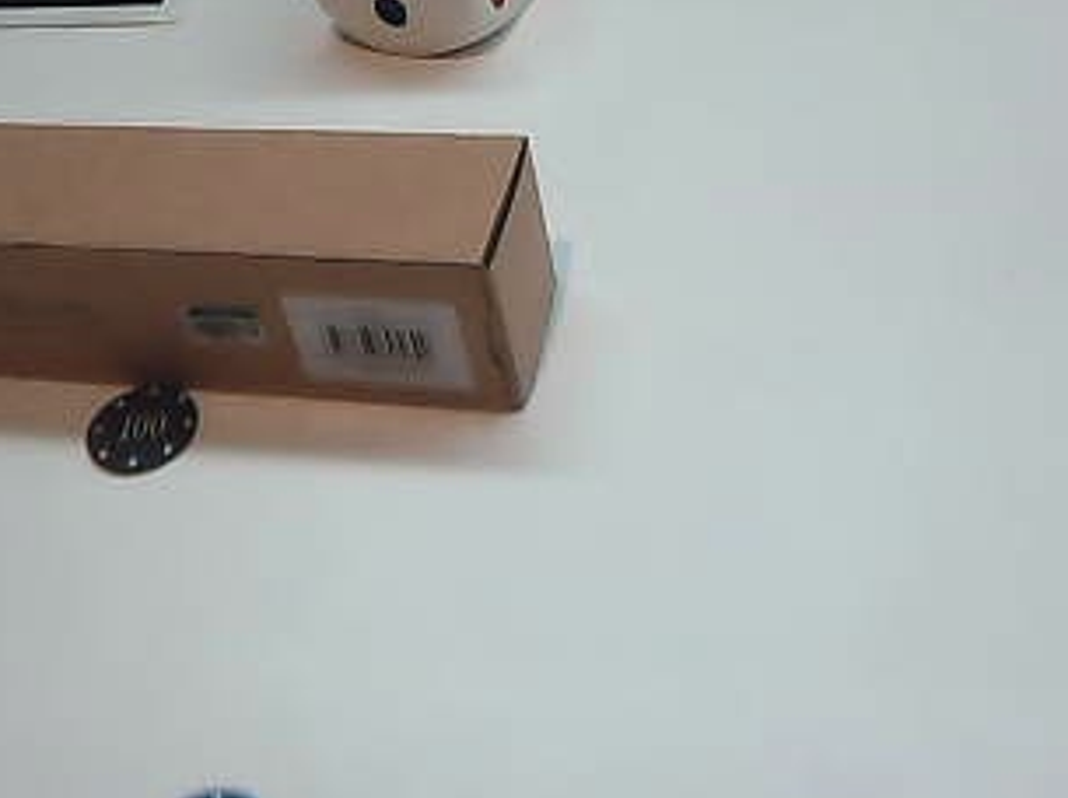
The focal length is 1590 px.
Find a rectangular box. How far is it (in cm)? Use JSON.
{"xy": [229, 260], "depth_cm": 51.3}
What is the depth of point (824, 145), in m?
0.602
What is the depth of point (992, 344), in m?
0.518
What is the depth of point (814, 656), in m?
0.445
